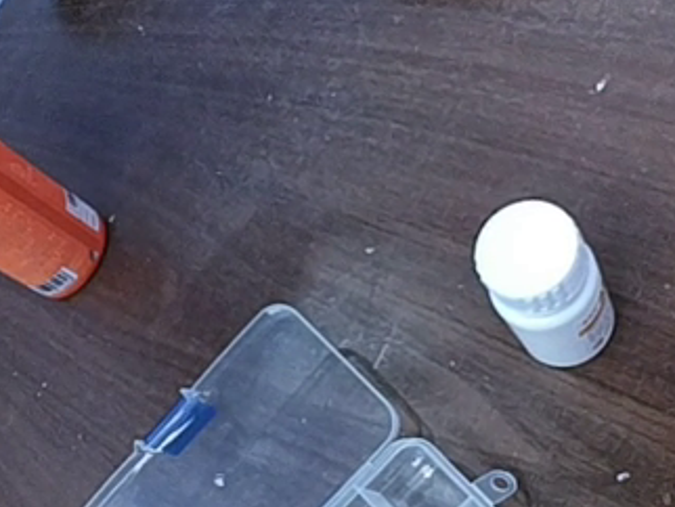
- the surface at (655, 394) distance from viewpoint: 20.5 centimetres
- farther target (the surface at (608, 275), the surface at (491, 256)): the surface at (608, 275)
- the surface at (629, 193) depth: 23.9 centimetres
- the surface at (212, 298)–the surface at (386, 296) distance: 8.4 centimetres
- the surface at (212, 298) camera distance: 30.9 centimetres
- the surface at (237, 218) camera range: 32.2 centimetres
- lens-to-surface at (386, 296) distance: 26.7 centimetres
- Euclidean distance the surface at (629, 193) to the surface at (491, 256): 8.3 centimetres
